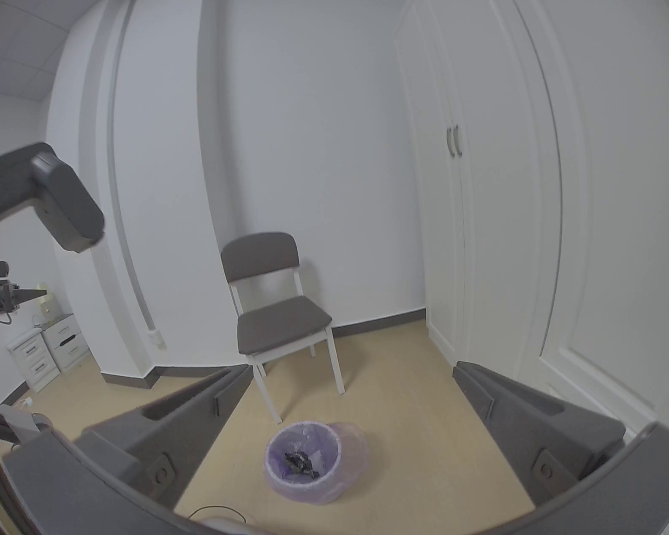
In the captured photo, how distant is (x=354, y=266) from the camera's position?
4.416ft

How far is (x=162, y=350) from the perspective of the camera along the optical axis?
3.822ft

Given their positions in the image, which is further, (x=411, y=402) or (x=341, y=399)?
(x=341, y=399)

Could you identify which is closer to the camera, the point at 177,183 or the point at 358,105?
the point at 177,183

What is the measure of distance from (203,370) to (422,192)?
1618 mm

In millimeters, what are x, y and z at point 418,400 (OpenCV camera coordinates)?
(367, 604, 853)

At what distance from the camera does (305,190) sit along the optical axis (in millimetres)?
1214

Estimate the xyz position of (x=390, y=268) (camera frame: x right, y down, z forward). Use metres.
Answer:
(0.351, 0.009, 1.359)

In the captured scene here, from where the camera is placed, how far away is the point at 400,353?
1190 mm

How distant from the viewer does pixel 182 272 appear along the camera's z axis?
3.398 feet

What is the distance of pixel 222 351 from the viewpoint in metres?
1.159

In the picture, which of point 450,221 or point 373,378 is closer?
point 450,221

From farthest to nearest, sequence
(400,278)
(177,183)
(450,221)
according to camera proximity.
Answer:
(400,278), (177,183), (450,221)

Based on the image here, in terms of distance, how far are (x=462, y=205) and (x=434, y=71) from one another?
52.6 cm

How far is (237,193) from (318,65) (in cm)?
91.9

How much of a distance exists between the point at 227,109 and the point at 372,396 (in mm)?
1760

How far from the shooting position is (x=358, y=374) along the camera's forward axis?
43.55 inches

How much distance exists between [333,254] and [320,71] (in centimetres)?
112.7

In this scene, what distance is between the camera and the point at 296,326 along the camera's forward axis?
862mm

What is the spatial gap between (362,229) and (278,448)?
112.6 centimetres

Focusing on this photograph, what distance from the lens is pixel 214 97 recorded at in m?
0.986

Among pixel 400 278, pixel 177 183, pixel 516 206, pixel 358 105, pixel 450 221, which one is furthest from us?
pixel 400 278

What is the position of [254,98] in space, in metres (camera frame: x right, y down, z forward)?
(-0.487, -0.988, 1.049)
